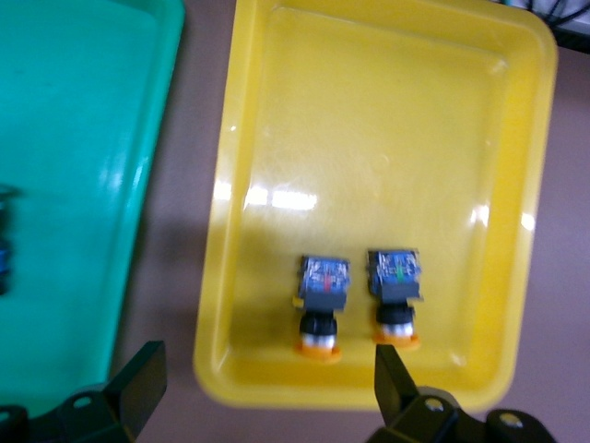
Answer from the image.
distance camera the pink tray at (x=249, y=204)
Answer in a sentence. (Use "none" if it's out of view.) none
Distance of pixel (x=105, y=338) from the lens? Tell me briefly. Maybe 0.25 metres.
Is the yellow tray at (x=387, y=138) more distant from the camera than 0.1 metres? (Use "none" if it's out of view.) yes
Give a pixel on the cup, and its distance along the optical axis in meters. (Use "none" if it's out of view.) none
